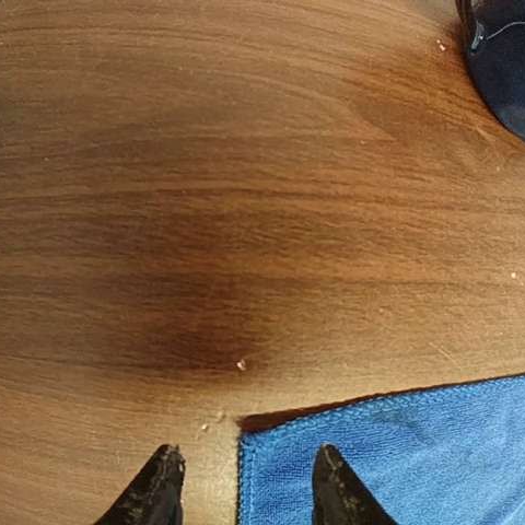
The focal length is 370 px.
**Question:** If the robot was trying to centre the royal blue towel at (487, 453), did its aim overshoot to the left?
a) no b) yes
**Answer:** b

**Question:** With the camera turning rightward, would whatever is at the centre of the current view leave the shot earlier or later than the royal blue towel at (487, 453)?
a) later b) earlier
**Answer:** b

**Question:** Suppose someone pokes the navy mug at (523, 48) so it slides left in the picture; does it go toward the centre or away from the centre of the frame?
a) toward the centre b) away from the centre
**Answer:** a

